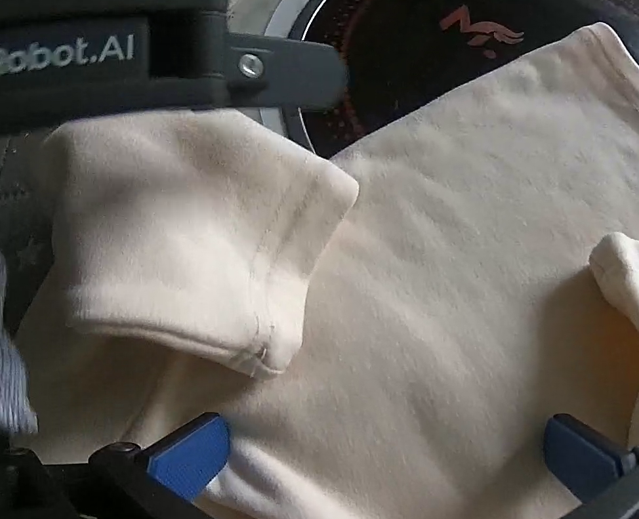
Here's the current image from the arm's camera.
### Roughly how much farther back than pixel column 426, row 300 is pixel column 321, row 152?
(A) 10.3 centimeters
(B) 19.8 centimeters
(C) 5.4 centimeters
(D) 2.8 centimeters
(D) 2.8 centimeters

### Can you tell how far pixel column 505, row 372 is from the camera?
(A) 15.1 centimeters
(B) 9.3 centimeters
(A) 15.1 centimeters

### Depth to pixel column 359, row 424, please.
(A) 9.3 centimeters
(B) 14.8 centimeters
(B) 14.8 centimeters

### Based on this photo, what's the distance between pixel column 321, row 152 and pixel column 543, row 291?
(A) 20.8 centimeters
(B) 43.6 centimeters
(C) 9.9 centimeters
(C) 9.9 centimeters

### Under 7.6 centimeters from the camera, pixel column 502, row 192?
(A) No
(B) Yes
(A) No

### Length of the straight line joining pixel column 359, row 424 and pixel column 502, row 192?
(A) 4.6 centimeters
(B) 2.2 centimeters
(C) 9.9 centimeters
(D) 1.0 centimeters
(C) 9.9 centimeters

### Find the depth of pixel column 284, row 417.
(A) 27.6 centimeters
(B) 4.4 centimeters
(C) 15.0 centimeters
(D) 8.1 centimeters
(C) 15.0 centimeters

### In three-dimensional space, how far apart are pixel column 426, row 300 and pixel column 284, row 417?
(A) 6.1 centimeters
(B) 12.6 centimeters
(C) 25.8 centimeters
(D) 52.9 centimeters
(A) 6.1 centimeters

